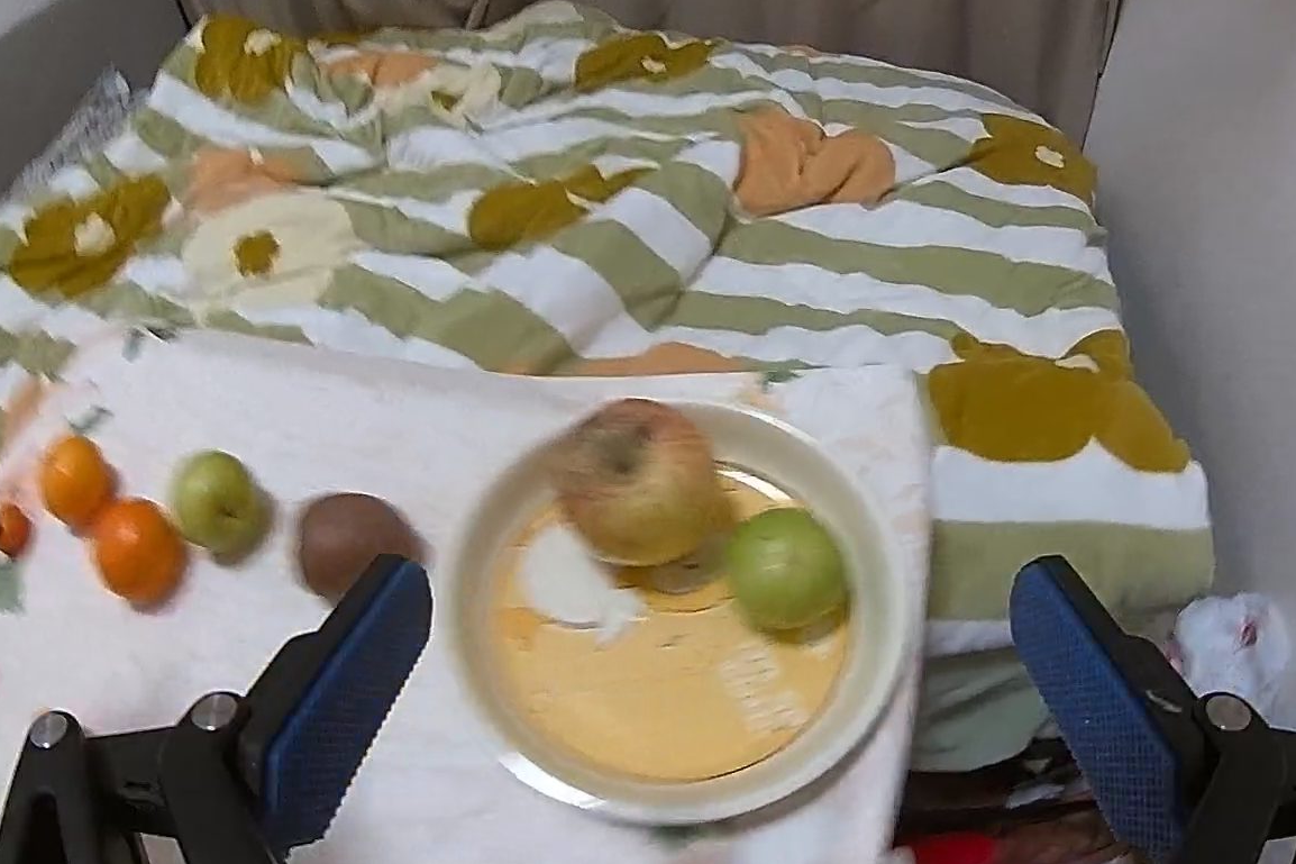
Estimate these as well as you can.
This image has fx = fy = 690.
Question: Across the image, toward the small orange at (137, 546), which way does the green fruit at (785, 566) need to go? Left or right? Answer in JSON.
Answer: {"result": "left"}

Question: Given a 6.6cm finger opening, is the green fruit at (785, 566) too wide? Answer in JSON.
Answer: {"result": false}

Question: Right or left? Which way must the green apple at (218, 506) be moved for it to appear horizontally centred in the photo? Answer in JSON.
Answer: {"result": "right"}

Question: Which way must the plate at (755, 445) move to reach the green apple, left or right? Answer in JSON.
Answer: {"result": "left"}

